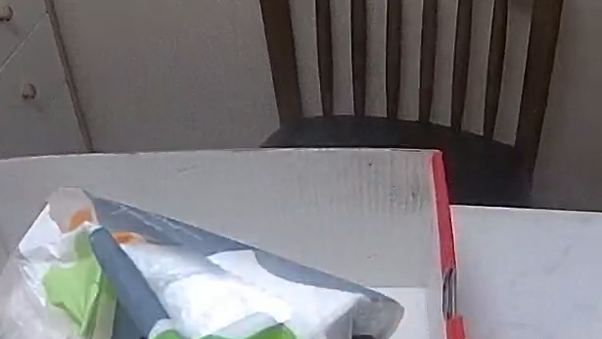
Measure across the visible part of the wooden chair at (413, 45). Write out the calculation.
True size: about 44.3 cm
Edges: (262, 23), (554, 66)
Apparent size = sqrt((554 - 262)^2 + (66 - 23)^2) = 295 px
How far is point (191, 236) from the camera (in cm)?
15.7
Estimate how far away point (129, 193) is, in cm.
42.6
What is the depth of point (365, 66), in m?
1.146
